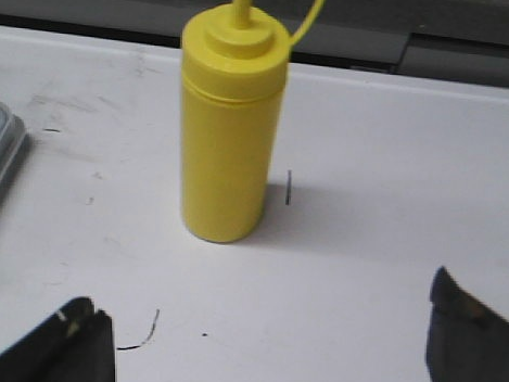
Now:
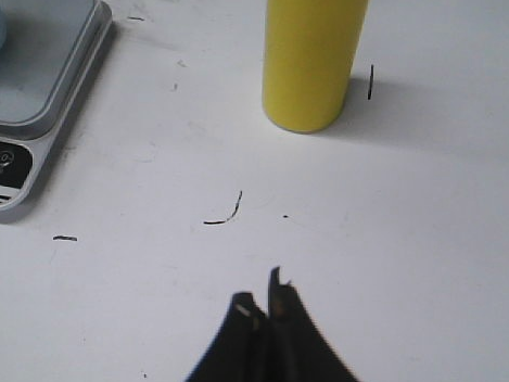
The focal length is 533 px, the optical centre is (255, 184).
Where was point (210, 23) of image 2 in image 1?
[129, 132]
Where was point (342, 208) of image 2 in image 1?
[264, 323]
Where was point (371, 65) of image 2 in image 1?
[289, 170]
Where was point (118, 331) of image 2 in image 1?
out of view
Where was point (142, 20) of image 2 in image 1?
[58, 131]
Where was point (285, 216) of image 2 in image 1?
[205, 334]
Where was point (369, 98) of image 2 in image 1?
[288, 203]
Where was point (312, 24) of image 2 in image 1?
[220, 147]
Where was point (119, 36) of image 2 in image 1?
[33, 149]
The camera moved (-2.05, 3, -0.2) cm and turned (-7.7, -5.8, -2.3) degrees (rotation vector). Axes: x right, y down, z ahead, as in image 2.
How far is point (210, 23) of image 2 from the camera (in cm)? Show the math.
Same point in image 1: (129, 132)
Lens distortion: small
With the camera's turn undone = (129, 132) rotated by (7.7, 5.8, 2.3) degrees = (186, 56)
Disparity in y = 56 - 23 = 33 px
Pixels from centre = 56 - 184 = -128 px
Depth = (focal length * move down - pixels from centre * move ahead) / disparity = (533 * 3 - (-128) * (-0.2)) / 33 = (1599 - 25.6) / 33 = 1573.4 / 33 = 47.7 cm
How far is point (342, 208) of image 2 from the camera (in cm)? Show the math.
Same point in image 1: (264, 323)
Lens distortion: small
With the camera's turn undone = (264, 323) rotated by (7.7, 5.8, 2.3) degrees = (313, 251)
Disparity in y = 251 - 208 = 43 px
Pixels from centre = 251 - 184 = 67 px
Depth = (focal length * move down - pixels from centre * move ahead) / disparity = (533 * 3 - 67 * (-0.2)) / 43 = (1599 - (-13.4)) / 43 = 1612.4 / 43 = 37.5 cm
